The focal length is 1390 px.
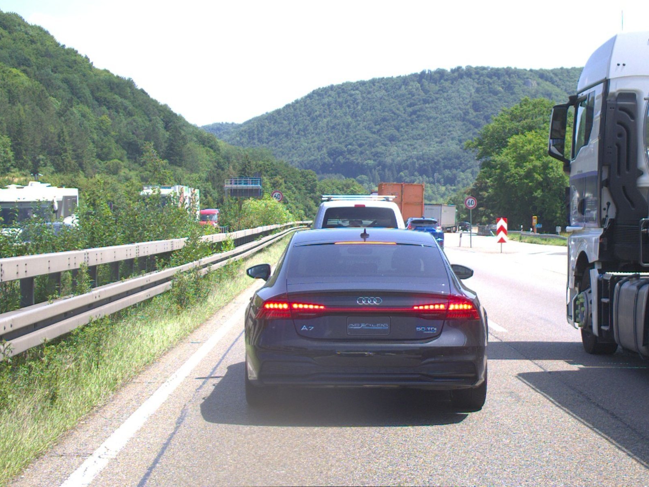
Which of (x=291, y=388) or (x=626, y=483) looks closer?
(x=626, y=483)

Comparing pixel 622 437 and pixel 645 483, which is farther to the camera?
pixel 622 437

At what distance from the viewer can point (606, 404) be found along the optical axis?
11.5 m

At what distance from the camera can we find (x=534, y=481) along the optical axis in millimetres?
8153

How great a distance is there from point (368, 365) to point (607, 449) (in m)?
1.71

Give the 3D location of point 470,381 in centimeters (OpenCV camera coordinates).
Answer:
(102, 96, 972)

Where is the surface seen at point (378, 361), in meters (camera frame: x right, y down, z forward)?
(0.36, 0.79, 9.33)

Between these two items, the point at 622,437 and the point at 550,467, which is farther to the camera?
the point at 622,437

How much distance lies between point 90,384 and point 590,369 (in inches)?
215

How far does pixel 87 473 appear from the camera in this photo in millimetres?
8298

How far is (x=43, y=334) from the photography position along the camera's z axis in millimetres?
11621

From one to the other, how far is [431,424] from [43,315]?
3.47 meters

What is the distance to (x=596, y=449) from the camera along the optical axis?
9.19 meters

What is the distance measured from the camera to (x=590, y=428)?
10.2 metres

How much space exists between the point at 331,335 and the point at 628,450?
7.06 ft

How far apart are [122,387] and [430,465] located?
4010mm

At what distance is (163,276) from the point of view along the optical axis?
18937mm

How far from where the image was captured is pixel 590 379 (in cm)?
1340

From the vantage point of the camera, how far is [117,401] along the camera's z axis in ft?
36.9

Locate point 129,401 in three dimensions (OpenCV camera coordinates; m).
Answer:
(-1.61, 1.30, 11.54)

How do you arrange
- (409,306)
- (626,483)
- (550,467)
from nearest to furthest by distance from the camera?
(626,483) → (550,467) → (409,306)

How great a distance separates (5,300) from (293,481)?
14.5 ft

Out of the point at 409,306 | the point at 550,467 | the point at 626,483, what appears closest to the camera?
the point at 626,483
